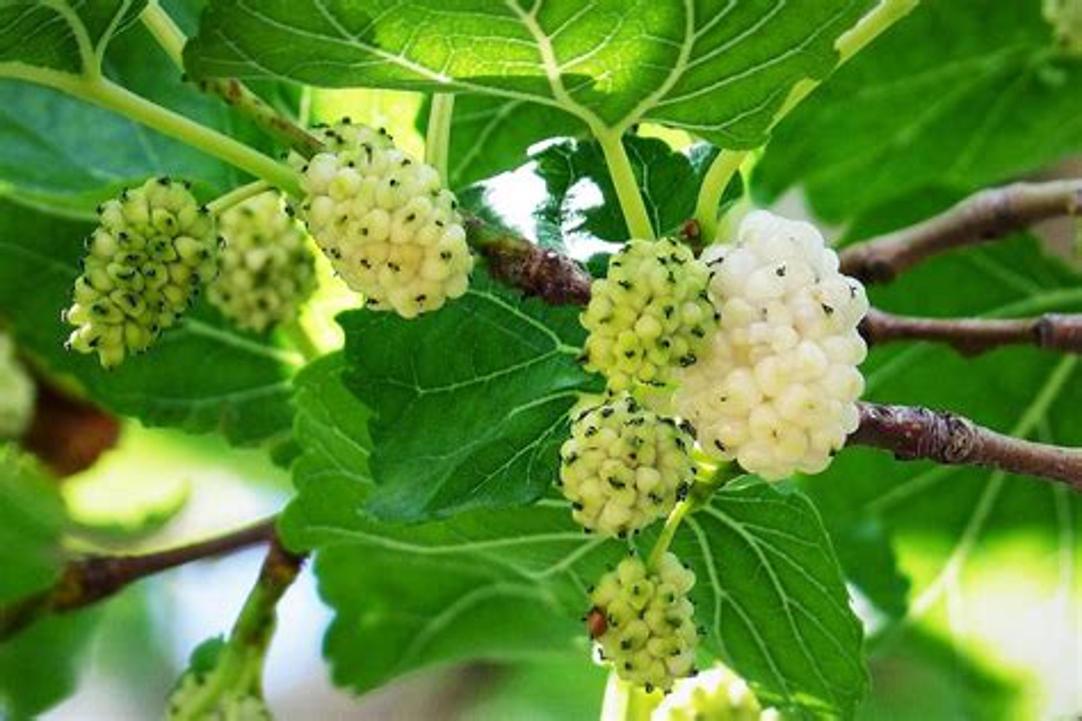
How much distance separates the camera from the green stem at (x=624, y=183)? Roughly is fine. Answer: Estimated at 10 inches.
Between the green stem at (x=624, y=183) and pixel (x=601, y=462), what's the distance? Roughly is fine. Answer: 1 inch
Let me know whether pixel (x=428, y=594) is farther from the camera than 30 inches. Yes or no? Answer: No
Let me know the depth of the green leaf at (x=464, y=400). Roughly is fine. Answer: The camera is 11 inches from the green leaf at (x=464, y=400).
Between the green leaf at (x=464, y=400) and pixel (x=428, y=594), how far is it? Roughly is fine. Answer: I get 3 inches.
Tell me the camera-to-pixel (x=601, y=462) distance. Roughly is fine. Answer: I'd estimate 9 inches.
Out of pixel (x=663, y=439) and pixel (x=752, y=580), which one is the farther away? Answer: Pixel (x=752, y=580) is the more distant one.
